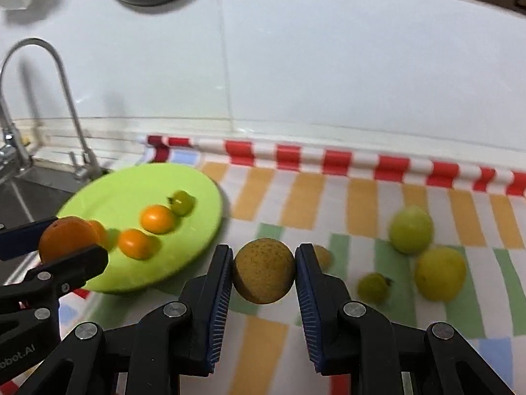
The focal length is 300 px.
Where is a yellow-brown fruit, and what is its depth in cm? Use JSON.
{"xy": [264, 271], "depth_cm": 10.7}
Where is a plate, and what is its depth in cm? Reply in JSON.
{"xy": [113, 202], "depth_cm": 36.5}
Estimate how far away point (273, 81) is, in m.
0.378
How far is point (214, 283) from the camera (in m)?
0.089
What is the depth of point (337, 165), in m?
0.394
